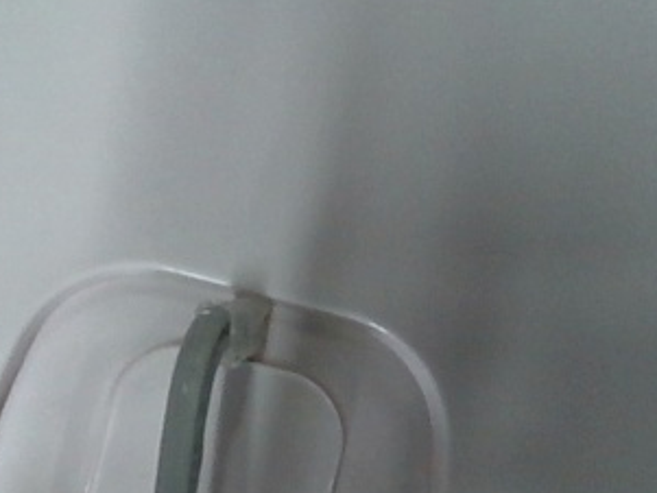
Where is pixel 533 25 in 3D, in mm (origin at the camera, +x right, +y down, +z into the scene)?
(53, -58, 239)

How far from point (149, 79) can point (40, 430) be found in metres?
0.094

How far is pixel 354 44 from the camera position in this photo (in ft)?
0.752

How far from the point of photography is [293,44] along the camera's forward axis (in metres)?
0.226

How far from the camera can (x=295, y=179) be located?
22.2 cm

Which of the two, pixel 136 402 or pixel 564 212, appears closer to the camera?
pixel 136 402

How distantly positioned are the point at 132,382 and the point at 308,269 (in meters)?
0.054

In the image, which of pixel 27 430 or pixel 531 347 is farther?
pixel 531 347

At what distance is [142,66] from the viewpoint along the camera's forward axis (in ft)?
0.717

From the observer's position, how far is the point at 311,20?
8.98 inches

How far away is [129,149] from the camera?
0.706ft

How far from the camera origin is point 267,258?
0.218m

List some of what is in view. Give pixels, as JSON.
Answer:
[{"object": "clear handle", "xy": [180, 457]}]

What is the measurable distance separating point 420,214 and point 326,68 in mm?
45

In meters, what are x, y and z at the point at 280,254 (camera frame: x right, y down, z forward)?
(-0.013, 0.002, 0.219)

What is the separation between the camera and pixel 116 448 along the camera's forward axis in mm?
200
